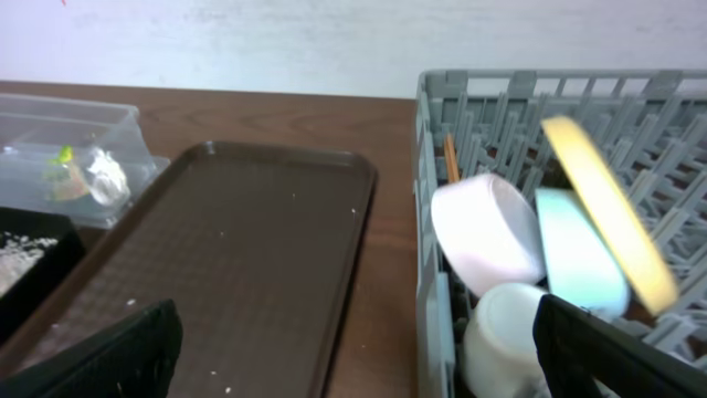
Input: Calculate the distance from the spot at pixel x=482, y=82 to the spot at pixel x=277, y=23. In cm, please.
Output: 35.0 cm
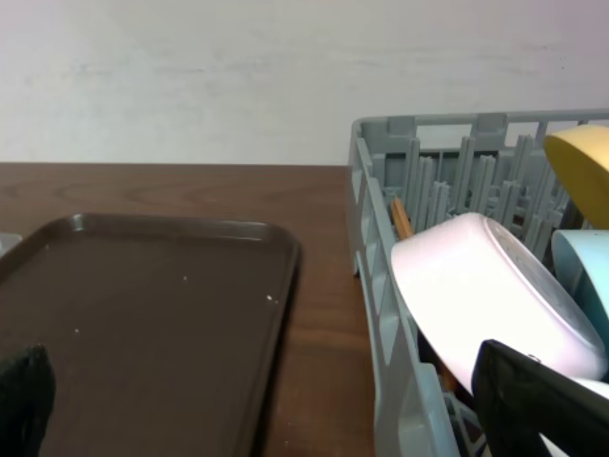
Input: Calculate the distance from the spot at pixel x=351, y=252 to the spot at pixel x=390, y=128. In cm, please.
Output: 15.3 cm
